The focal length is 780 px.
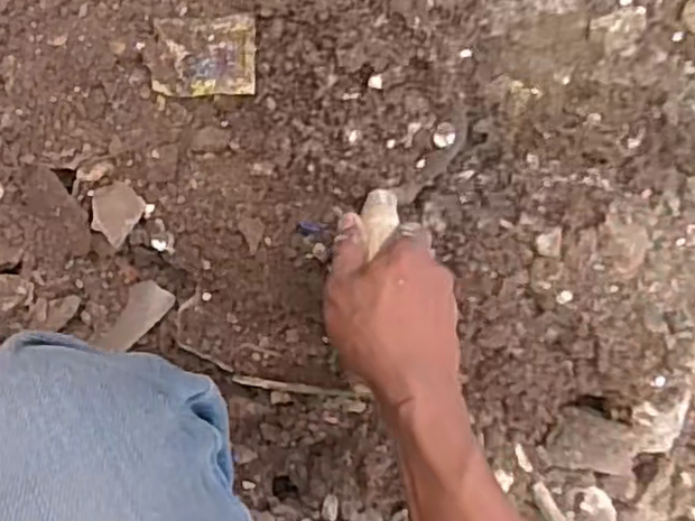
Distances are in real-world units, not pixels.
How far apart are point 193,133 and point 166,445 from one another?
41.7 centimetres

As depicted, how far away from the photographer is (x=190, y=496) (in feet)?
0.694

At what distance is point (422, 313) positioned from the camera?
1.692ft

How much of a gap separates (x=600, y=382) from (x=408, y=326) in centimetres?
23.0

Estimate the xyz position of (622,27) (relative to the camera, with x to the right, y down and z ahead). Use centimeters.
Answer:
(20.7, -18.9, 68.9)

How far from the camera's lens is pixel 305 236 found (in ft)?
1.924

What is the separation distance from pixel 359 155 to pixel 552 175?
6.42 inches

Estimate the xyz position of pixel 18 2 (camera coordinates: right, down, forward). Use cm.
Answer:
(-26.6, -21.1, 58.1)

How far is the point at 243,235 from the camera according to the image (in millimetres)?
581

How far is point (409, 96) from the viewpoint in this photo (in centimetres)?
57.3

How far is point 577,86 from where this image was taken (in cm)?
71.1

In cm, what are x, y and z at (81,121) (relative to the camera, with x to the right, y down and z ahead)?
(-20.7, -10.8, 57.5)

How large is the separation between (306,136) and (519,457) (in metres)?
0.288

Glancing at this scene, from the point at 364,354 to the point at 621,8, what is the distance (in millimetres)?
378

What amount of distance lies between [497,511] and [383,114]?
0.886ft

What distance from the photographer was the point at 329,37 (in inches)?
22.44

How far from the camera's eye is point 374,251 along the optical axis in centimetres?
54.7

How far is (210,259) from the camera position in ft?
1.920
